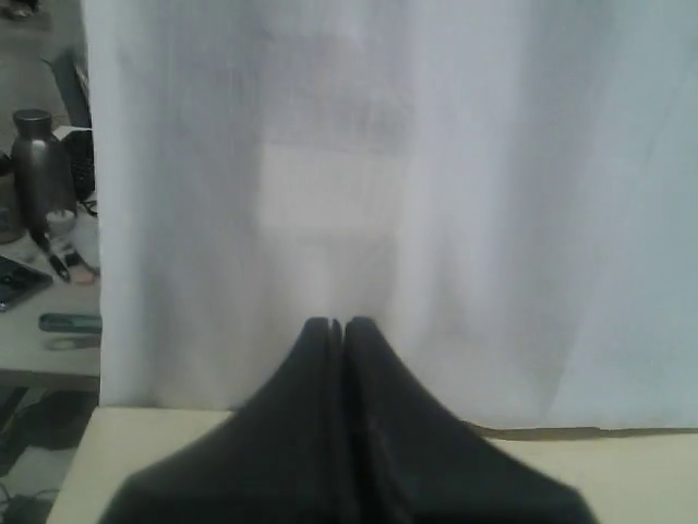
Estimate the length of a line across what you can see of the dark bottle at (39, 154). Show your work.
True size ≈ 14.6 cm
Opposite edges: (31, 109), (49, 212)
Size in the image = √((49 - 31)² + (212 - 109)²) = 105 px
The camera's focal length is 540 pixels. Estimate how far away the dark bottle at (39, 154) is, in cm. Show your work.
Distance from the camera = focal length × true size / size in the image = 540 × 14.6 / 105 = 75.1 cm
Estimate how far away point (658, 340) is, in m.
0.512
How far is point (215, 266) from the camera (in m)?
0.454
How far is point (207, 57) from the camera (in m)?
0.369
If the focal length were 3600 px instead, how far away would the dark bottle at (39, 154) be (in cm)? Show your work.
Distance from the camera = focal length × true size / size in the image = 3600 × 14.6 / 105 = 500.6 cm
